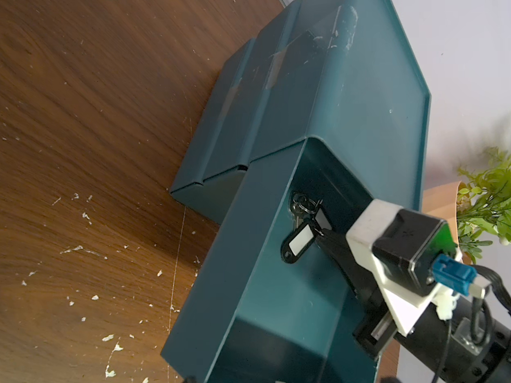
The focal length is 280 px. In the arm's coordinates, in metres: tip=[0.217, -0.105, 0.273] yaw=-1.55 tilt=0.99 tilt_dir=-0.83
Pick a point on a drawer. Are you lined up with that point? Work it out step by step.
Drawer: pixel (236, 256)
Going straight down, the gripper lands at: (86, 305)
Error right in the picture ≈ 0.032 m
Error up in the picture ≈ 0.041 m
Picture right, in the arm's axes = (cos(yaw), sin(yaw)) = (cos(-1.55), sin(-1.55)) = (0.021, -1.000)
Picture up, in the arm's axes = (-sin(yaw), cos(yaw)) = (1.000, 0.021)
Move = error right × picture right + error up × picture up = 0.032 × (0.021, -1.000) + 0.041 × (1.000, 0.021) = (0.042, -0.031) m
Goal = tip + move = (0.217, -0.105) + (0.042, -0.031) = (0.259, -0.136) m
Length of the move = √(0.042² + (-0.031)²) = 0.052 m
Lined up (within 0.02 m)? 0.052 ≥ 0.02, so no
